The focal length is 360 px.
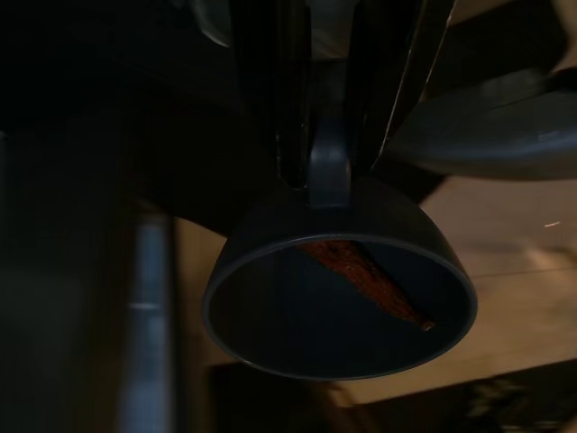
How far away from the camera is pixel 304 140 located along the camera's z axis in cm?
7.9

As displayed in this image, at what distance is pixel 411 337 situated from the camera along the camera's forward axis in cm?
14.0

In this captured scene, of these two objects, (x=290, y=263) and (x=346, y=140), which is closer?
(x=346, y=140)

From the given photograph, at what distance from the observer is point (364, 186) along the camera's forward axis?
0.331 feet

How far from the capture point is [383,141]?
7.8 centimetres

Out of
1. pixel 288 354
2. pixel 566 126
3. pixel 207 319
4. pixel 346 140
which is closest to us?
pixel 346 140

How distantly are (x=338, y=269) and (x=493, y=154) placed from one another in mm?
291

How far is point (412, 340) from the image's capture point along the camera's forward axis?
139 millimetres

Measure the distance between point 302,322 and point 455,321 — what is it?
6.9cm

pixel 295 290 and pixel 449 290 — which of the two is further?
pixel 295 290

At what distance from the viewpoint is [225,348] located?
130mm

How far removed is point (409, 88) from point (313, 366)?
122mm

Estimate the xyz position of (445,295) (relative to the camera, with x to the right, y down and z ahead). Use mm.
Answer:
(56, 26, 124)

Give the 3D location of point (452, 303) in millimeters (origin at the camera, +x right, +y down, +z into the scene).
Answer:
(57, 28, 120)

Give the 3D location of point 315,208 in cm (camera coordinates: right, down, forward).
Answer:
(0.7, -0.3, 9.1)

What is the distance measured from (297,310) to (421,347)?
0.057 meters

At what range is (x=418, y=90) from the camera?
7.0 centimetres

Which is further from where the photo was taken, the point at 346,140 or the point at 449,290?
the point at 449,290

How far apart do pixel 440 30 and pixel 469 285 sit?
0.219 feet

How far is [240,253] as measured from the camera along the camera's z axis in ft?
0.298

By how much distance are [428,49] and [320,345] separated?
0.129 meters

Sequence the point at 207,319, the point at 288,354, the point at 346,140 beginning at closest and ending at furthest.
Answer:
the point at 346,140, the point at 207,319, the point at 288,354

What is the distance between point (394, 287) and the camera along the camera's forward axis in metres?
0.134
